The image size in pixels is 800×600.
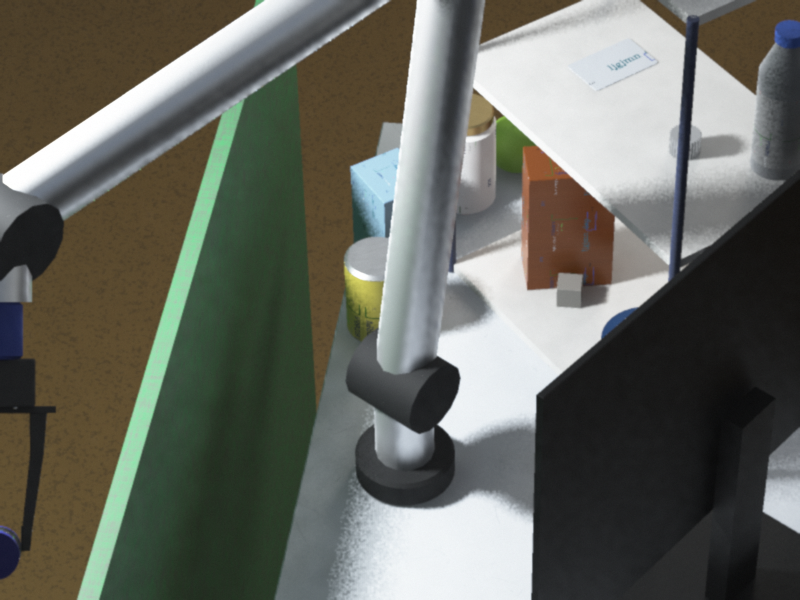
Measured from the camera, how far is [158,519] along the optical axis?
2.655 meters

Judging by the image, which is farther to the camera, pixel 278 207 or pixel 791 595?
pixel 278 207

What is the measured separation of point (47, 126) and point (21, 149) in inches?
2.78

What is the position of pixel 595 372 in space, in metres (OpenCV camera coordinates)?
(0.171, 0.063, 2.276)

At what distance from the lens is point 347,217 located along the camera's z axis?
13.937ft

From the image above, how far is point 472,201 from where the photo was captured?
3158 mm

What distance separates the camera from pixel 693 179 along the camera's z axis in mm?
2729

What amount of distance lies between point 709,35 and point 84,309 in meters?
1.240

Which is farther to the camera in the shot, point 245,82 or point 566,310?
point 566,310

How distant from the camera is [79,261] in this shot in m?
4.183

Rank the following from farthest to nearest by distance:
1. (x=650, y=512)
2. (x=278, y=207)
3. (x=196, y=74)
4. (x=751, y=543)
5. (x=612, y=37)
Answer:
(x=278, y=207), (x=612, y=37), (x=751, y=543), (x=650, y=512), (x=196, y=74)

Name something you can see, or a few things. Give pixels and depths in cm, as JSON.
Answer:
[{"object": "box", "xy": [562, 226], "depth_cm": 299.4}, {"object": "block", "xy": [569, 290], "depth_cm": 301.8}]

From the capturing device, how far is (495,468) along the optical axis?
113.12 inches

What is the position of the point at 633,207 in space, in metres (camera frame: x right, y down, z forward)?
(0.242, -0.096, 2.699)

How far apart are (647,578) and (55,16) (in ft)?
7.377

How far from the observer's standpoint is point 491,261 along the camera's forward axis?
3.097m

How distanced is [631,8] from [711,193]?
324mm

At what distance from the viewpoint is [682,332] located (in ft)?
7.803
